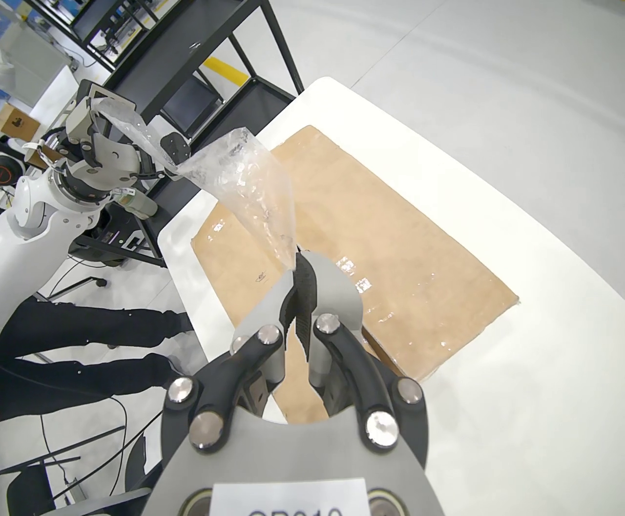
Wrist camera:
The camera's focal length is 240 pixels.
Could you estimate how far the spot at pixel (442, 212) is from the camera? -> 377 millimetres
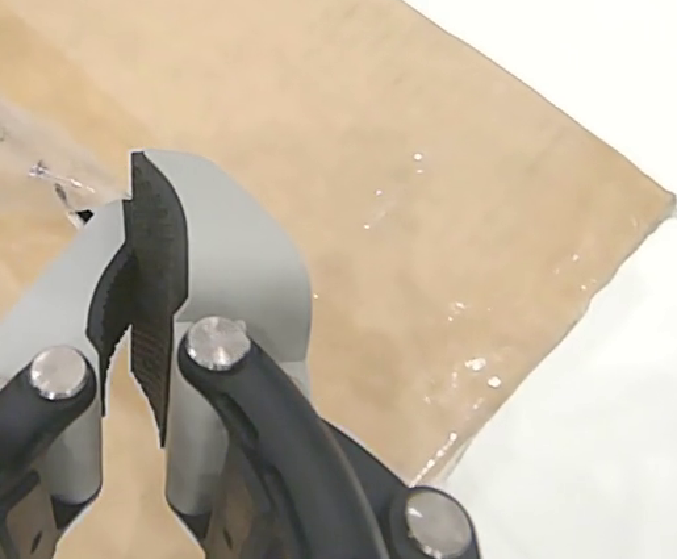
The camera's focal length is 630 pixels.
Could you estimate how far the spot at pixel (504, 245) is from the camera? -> 190 millimetres
